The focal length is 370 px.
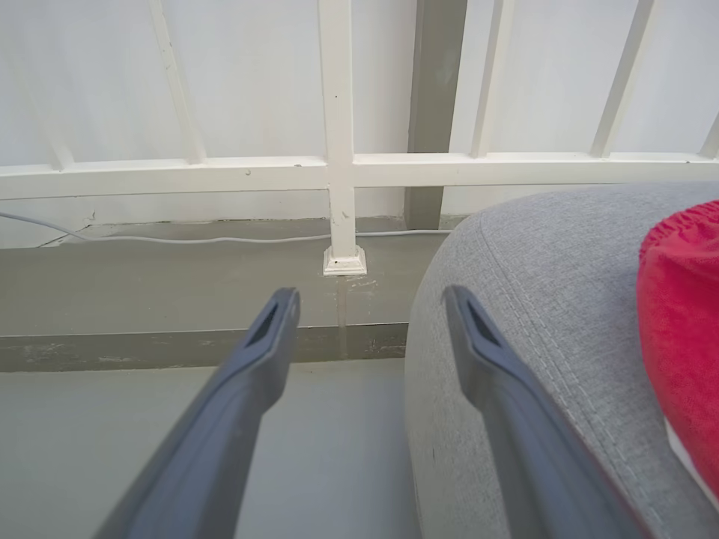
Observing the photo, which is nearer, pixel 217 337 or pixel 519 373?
pixel 519 373

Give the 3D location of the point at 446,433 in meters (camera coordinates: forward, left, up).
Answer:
(0.210, -0.050, -0.094)

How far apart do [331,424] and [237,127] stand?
0.588 metres

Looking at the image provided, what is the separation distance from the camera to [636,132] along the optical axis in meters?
0.746

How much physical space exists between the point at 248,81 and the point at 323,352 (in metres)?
0.522

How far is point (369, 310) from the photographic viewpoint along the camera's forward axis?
54.1 centimetres

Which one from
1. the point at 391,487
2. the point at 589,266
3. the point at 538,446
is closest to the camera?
the point at 538,446

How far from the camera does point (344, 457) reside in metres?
0.438

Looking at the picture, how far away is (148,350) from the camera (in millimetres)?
523

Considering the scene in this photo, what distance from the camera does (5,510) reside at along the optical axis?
0.385 metres

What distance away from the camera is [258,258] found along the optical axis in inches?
25.71

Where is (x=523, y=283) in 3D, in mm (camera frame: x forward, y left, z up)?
(198, -89, -8)

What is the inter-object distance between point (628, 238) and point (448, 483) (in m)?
0.163

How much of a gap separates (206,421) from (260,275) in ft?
1.855

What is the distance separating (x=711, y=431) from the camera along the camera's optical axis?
0.100 meters

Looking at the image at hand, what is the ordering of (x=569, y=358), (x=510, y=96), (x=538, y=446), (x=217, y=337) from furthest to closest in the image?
1. (x=510, y=96)
2. (x=217, y=337)
3. (x=569, y=358)
4. (x=538, y=446)

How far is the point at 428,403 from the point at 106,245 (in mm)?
711

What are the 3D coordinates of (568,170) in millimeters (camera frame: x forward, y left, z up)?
(538, -309, 147)

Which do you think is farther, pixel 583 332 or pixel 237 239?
pixel 237 239

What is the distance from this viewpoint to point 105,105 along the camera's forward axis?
0.692 m

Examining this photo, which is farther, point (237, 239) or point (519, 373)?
point (237, 239)

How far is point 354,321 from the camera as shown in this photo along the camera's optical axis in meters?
0.523

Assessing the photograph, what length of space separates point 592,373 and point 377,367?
0.417 m
